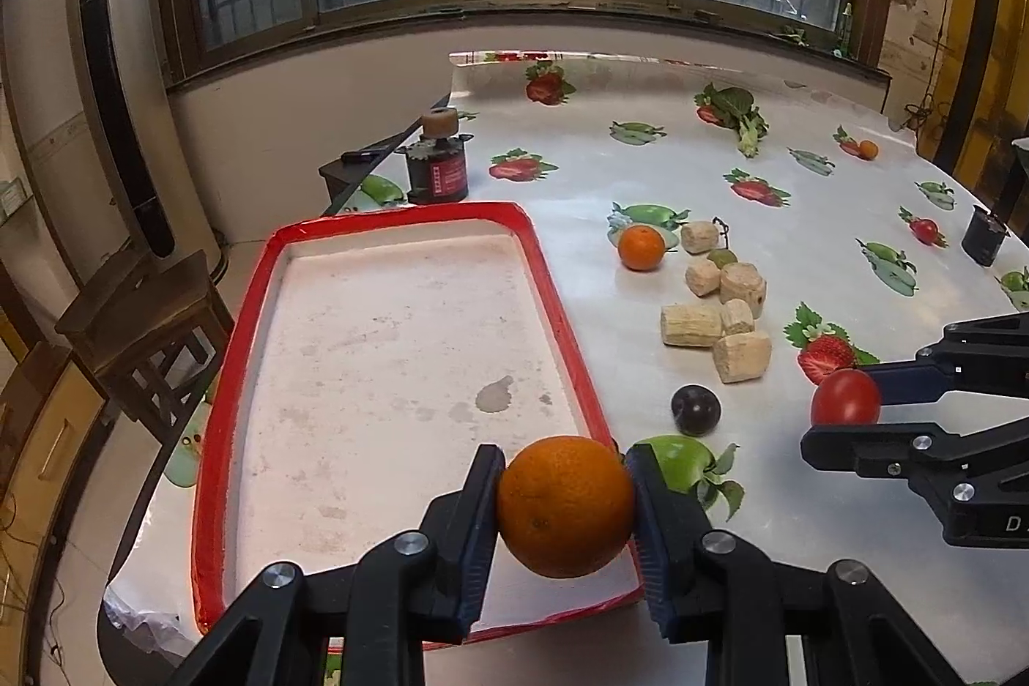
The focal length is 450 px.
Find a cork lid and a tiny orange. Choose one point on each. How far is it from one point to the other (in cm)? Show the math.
Cork lid: pixel (441, 124), depth ~ 36.1 cm
Tiny orange: pixel (641, 246), depth ~ 33.1 cm
Offset across the image ~ 20.8 cm
Depth offset = 36.1 - 33.1 = 3.0 cm
Straight-line distance = sqrt(offset across the image**2 + depth offset**2) = sqrt(20.8**2 + 3.0**2) = 21.0 cm
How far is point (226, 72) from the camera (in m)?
1.150
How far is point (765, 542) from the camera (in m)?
0.196
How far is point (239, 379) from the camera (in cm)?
22.1
